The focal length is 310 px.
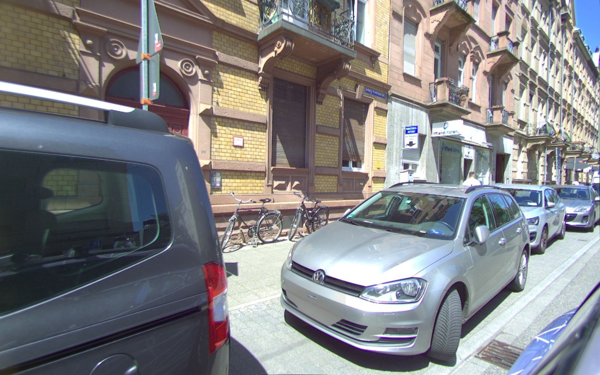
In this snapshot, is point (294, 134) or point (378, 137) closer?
point (294, 134)

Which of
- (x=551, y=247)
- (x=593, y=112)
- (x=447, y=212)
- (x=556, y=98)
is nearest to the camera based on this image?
(x=447, y=212)

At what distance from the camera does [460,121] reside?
13760 mm

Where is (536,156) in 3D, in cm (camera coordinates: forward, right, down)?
(2218, 1720, -188)

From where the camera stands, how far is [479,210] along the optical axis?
146 inches

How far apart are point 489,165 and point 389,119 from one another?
9129 mm

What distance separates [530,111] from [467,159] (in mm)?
11163

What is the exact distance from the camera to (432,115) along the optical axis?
39.9 ft

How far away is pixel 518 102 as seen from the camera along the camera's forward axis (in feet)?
62.6

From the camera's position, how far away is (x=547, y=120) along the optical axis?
66.4 feet

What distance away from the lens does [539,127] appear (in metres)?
21.6

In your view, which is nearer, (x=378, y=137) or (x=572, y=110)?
(x=378, y=137)

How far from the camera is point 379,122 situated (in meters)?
9.96

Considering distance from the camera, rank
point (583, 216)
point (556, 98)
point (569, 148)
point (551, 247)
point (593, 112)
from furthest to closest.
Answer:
point (593, 112) → point (569, 148) → point (556, 98) → point (583, 216) → point (551, 247)

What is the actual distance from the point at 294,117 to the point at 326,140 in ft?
3.74

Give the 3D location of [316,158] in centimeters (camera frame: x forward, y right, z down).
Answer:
(827, 53, -65)

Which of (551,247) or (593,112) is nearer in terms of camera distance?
(551,247)

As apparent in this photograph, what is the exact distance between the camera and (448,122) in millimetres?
11246

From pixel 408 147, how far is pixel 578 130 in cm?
3349

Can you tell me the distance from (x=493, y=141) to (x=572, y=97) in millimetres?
22524

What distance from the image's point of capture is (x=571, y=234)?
8.98m

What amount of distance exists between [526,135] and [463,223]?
20.6m

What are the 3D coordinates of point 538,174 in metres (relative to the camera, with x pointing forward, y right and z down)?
(22.47, 17.55, -0.64)
